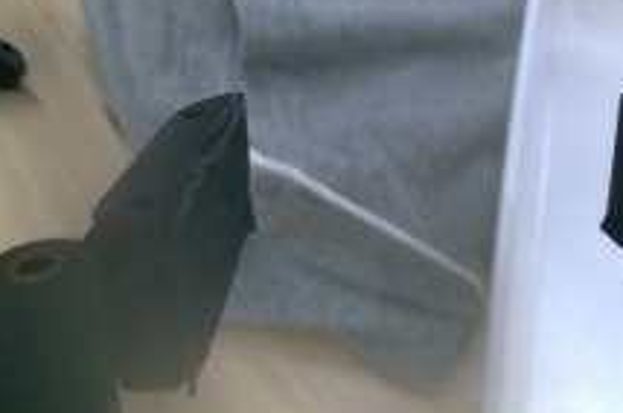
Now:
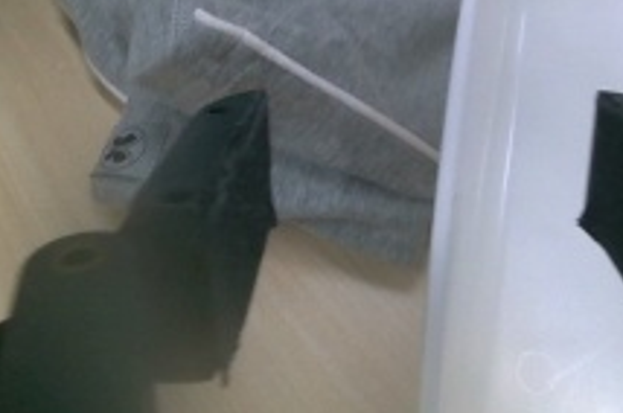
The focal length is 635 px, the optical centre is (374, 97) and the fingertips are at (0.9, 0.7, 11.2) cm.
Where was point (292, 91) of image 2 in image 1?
[335, 222]
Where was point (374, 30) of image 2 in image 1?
[409, 148]
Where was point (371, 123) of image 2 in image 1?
[408, 250]
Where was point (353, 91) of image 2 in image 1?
[392, 218]
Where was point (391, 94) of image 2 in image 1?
[425, 213]
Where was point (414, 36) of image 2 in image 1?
[447, 152]
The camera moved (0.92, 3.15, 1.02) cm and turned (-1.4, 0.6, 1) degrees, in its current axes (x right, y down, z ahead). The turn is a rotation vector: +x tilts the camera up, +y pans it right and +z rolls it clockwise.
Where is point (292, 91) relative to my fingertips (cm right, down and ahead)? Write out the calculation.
Same point in image 1: (335, 222)
Lens distortion: small
With the camera's turn undone = (335, 222) rotated by (1.4, -0.6, -1) degrees = (331, 207)
Disparity in y = 207 - 91 = 116 px
Pixels from centre = 207 - 97 = 110 px
Depth = (focal length * move down - pixels from centre * move ahead) / disparity = (635 * 3.15 - 110 * 1.02) / 116 = (2000.25 - 112.2) / 116 = 1888.05 / 116 = 16.3 cm
Right of the camera = (x - centre x) * depth / focal length = (292 - 374) * 16.3 / 635 = -2.1 cm
Down from the camera = (y - centre y) * depth / focal length = (91 - 97) * 16.3 / 635 = -0.2 cm
Offset = (right, down, depth) - fingertips = (-2.1, -0.2, 16.3) - (0.9, 0.7, 11.2) = (-3.0, -0.9, 5.1) cm
Between the fingers? no
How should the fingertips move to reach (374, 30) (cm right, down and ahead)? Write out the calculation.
Same point in image 1: (409, 148)
Lens distortion: small
With the camera's turn undone = (409, 148) rotated by (1.4, -0.6, -1) degrees = (403, 132)
Disparity in y = 132 - 30 = 102 px
Pixels from centre = 132 - 97 = 35 px
Depth = (focal length * move down - pixels from centre * move ahead) / disparity = (635 * 3.15 - 35 * 1.02) / 102 = (2000.25 - 35.7) / 102 = 1964.55 / 102 = 19.3 cm
Right of the camera = (x - centre x) * depth / focal length = (374 - 374) * 19.3 / 635 = 0.0 cm
Down from the camera = (y - centre y) * depth / focal length = (30 - 97) * 19.3 / 635 = -2.0 cm
Offset = (right, down, depth) - fingertips = (0.0, -2.0, 19.3) - (0.9, 0.7, 11.2) = (-0.9, -2.7, 8.1) cm
Between the fingers? no
